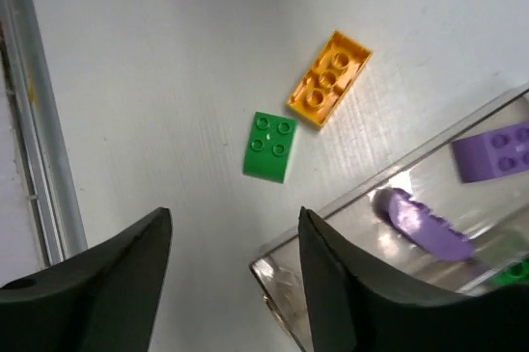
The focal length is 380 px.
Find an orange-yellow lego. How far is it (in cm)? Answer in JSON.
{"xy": [343, 58], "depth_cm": 26.9}
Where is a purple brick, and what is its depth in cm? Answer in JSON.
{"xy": [513, 149], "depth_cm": 24.8}
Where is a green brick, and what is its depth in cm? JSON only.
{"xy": [270, 141], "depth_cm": 27.4}
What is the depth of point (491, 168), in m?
0.251
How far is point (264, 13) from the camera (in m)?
0.294
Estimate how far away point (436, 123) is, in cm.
27.6
